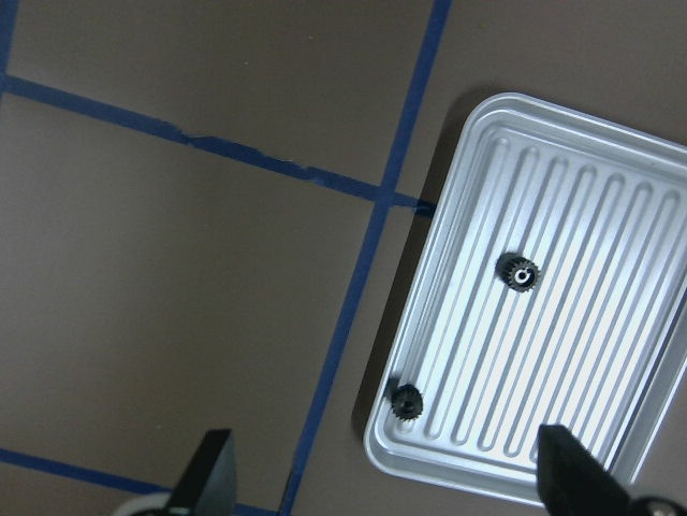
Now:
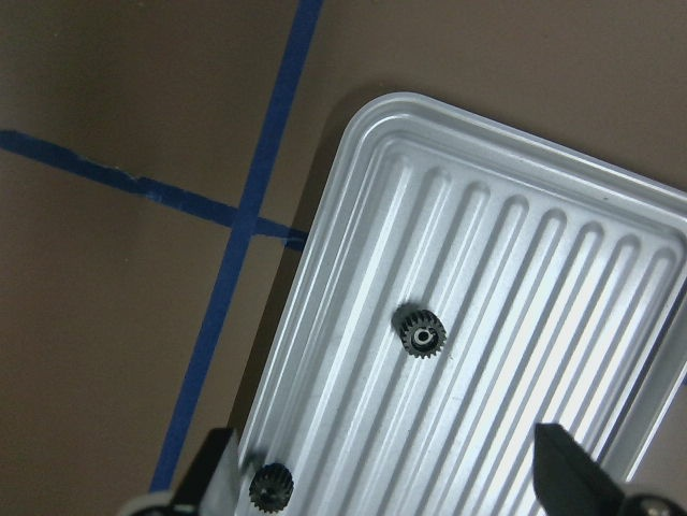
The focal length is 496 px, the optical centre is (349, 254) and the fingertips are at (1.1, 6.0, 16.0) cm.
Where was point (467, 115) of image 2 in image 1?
[553, 107]
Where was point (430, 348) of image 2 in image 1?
[529, 284]
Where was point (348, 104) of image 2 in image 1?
[463, 104]
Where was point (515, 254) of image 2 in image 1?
[587, 210]
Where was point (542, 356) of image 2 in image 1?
[608, 289]
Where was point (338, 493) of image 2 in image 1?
[456, 405]
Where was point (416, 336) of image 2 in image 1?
[517, 276]
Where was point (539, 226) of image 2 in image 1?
[604, 187]
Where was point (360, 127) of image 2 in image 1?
[474, 120]
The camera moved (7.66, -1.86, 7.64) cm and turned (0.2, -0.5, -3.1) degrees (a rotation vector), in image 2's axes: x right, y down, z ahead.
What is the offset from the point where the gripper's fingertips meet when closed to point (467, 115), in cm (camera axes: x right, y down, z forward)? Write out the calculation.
Match in image 1: (553, 107)
Lens distortion: small
Corrected for the turn = (553, 107) rotated by (-0.2, 0.5, 3.1) degrees = (566, 120)
Parallax in x = 566 − 467 = 99 px
Pixels from centre = 566 − 349 = 217 px
Depth = (focal length × move right − pixels from centre × move ahead) ÷ parallax = (496 × 7.66 − 217 × 7.64) ÷ 99 = (3799.36 − 1657.88) ÷ 99 = 2141.48 ÷ 99 = 21.6 cm
Right of the camera = (x − centre x) × depth ÷ focal length = (467 − 349) × 21.6 ÷ 496 = 5.1 cm
Down from the camera = (y − centre y) × depth ÷ focal length = (115 − 254) × 21.6 ÷ 496 = -6.1 cm
From the fingertips = (right, down, depth) − fingertips = (5.1, -6.1, 21.6) − (1.1, 6.0, 16.0) = (4.0, -12.1, 5.6) cm
Is that point where the fingertips would close? no
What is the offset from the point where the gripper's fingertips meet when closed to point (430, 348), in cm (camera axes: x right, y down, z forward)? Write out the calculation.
Match in image 1: (529, 284)
Lens distortion: small
Corrected for the turn = (529, 284) rotated by (-0.2, 0.5, 3.1) degrees = (532, 296)
Parallax in x = 532 − 430 = 102 px
Pixels from centre = 532 − 349 = 183 px
Depth = (focal length × move right − pixels from centre × move ahead) ÷ parallax = (496 × 7.66 − 183 × 7.64) ÷ 102 = (3799.36 − 1398.12) ÷ 102 = 2401.24 ÷ 102 = 23.5 cm
Right of the camera = (x − centre x) × depth ÷ focal length = (430 − 349) × 23.5 ÷ 496 = 3.8 cm
Down from the camera = (y − centre y) × depth ÷ focal length = (348 − 254) × 23.5 ÷ 496 = 4.5 cm
From the fingertips = (right, down, depth) − fingertips = (3.8, 4.5, 23.5) − (1.1, 6.0, 16.0) = (2.7, -1.5, 7.5) cm
Is that point where the fingertips would close? no
